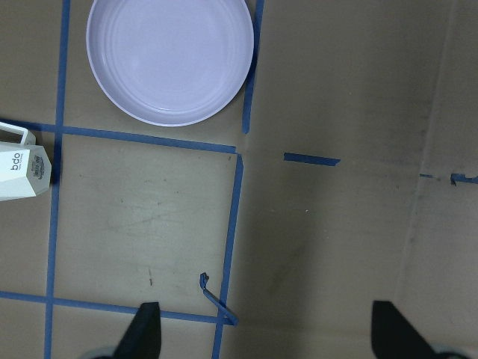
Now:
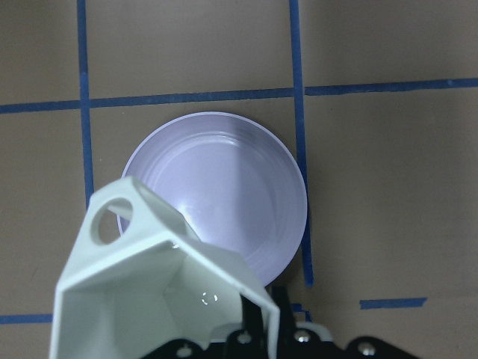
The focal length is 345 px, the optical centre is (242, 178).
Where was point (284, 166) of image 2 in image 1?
[240, 18]
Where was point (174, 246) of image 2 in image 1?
out of view
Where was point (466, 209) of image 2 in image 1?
[389, 90]
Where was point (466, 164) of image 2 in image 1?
[397, 51]
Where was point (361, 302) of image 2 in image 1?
[285, 154]
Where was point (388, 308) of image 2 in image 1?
[307, 163]
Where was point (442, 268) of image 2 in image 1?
[358, 137]
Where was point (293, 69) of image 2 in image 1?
out of view
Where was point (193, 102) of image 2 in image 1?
out of view
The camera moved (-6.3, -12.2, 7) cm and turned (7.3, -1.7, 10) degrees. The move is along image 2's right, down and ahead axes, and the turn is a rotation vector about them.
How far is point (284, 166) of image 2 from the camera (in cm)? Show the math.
Same point in image 1: (240, 18)
Lens distortion: small
With the camera's turn undone = (240, 18) rotated by (-7.3, 1.7, -10) degrees = (227, 70)
Parallax in y = 70 - 166 = -96 px
Pixels from centre = 70 - 178 = -108 px
Depth = (focal length * move down - pixels from centre * move ahead) / parallax = (345 * (-12.2) - (-108) * 7) / (-96) = (-4209 - (-756)) / (-96) = -3453 / (-96) = 36.0 cm
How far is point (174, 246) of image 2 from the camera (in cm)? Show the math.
Same point in image 1: out of view, so can't triangulate
Depth by eye: about 15.2 cm
